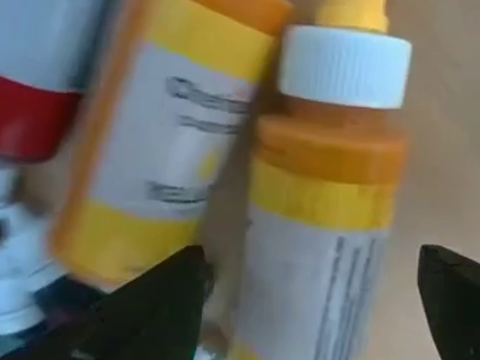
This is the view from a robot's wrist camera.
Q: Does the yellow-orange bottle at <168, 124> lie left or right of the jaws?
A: I'm going with left.
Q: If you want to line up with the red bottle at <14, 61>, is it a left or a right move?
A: Left for the red bottle at <14, 61>.
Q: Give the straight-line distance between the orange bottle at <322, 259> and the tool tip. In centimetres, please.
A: I estimate 1 centimetre.
